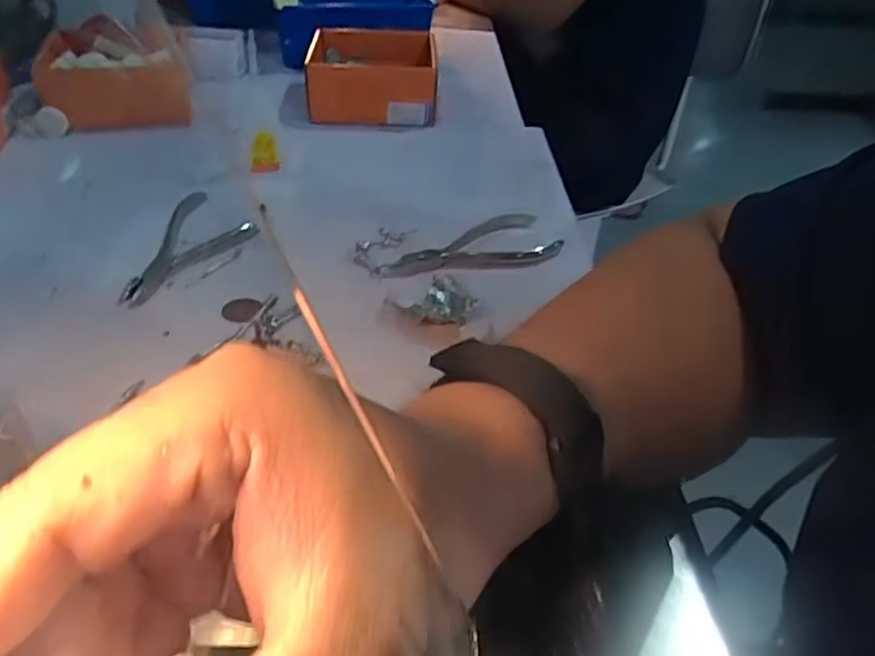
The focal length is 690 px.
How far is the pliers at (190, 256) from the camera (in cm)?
43.8
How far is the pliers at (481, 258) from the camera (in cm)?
46.4
